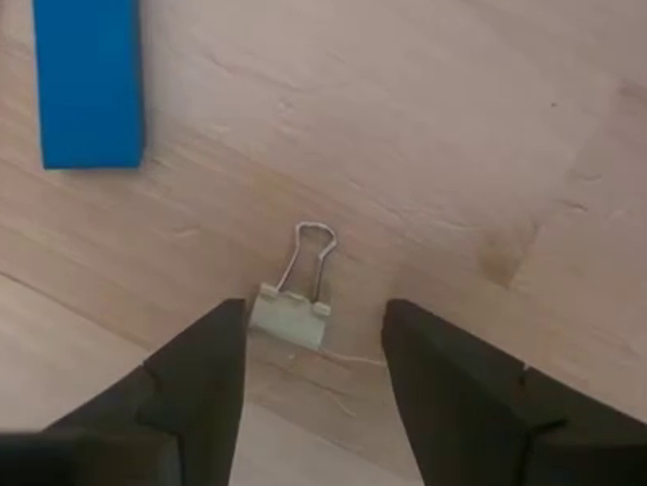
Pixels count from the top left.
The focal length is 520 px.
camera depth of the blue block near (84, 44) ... 97 mm
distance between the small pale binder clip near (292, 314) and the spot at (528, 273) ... 49 mm
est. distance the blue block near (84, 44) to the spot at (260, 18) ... 35 mm
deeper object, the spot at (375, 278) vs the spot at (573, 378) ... the spot at (375, 278)
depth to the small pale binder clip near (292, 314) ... 110 mm
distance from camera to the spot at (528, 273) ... 112 mm
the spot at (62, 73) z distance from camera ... 97 mm
